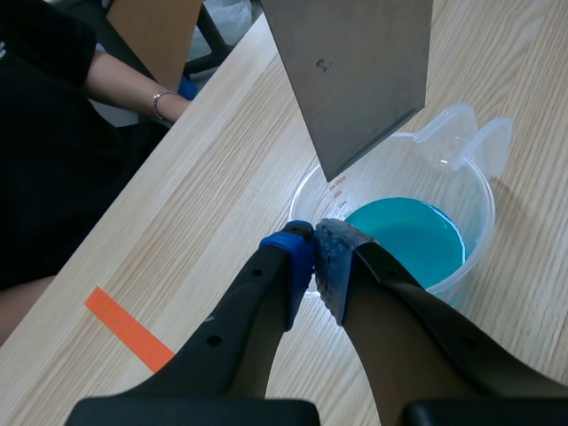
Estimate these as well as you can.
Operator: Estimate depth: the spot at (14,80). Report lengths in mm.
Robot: 461 mm.
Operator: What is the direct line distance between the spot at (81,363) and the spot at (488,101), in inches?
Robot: 15.7 in.
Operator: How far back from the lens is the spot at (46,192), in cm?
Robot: 47.0 cm.
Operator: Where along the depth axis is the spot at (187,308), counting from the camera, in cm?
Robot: 28.3 cm.
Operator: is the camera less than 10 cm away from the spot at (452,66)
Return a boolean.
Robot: False
